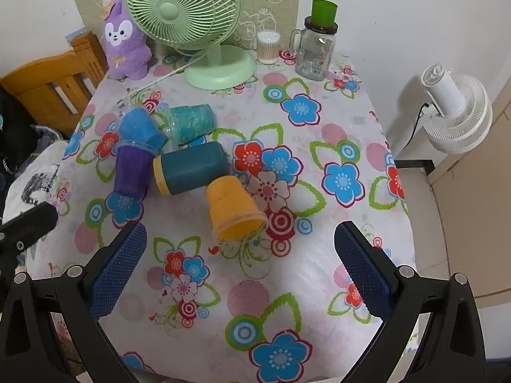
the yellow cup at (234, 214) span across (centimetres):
5.9
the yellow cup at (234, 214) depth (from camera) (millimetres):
264
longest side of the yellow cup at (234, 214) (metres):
0.090
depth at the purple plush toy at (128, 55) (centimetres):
47.1
